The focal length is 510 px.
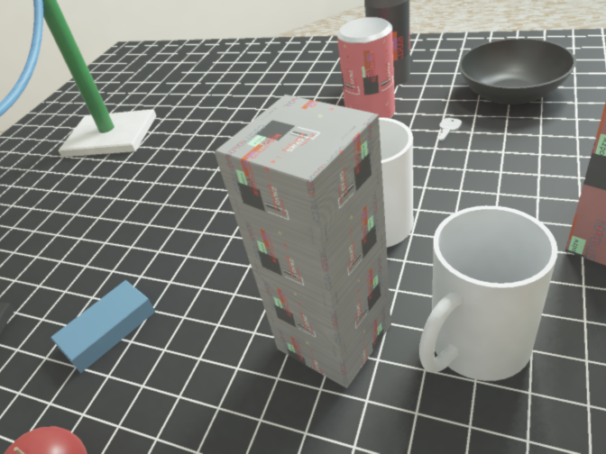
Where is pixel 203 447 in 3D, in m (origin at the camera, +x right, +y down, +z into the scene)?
(-0.077, 0.171, 0.392)

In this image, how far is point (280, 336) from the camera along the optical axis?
1.395 ft

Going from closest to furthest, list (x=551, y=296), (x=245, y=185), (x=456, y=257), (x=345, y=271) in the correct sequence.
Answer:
(x=245, y=185) → (x=345, y=271) → (x=456, y=257) → (x=551, y=296)

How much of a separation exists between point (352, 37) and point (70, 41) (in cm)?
37.4

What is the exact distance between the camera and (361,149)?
30.4 centimetres

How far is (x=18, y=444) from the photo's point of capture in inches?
13.92

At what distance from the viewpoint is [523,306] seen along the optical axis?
341mm

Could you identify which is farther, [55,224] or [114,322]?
[55,224]

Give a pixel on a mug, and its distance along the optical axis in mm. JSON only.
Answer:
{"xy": [485, 310], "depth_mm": 344}

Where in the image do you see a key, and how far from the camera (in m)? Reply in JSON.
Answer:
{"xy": [448, 127], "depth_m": 0.649}

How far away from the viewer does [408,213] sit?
51.0 centimetres

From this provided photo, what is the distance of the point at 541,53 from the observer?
69.6 cm

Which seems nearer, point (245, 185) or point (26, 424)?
point (245, 185)

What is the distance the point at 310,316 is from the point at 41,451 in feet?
0.69

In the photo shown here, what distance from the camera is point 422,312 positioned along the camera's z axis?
1.493ft

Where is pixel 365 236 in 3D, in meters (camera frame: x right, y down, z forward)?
(0.042, 0.006, 0.348)

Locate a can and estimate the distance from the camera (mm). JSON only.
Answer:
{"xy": [367, 66], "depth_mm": 624}

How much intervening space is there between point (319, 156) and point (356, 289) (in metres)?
0.12

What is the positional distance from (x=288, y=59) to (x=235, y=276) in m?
0.50

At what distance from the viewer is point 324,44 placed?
0.90m
